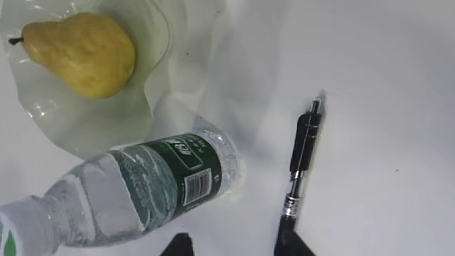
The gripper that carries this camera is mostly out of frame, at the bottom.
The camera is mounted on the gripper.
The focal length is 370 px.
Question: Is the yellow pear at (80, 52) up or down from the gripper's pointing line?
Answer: Go up.

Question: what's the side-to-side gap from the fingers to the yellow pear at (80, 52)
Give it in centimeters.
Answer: Should be 12.0 cm left.

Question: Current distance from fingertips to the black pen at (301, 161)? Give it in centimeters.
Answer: The black pen at (301, 161) is 16.2 cm away.

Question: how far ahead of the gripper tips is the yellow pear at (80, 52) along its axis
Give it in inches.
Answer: Roughly 8.6 in.

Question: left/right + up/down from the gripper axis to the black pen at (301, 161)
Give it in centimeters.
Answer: Shift 5.4 cm right and 3.6 cm down.

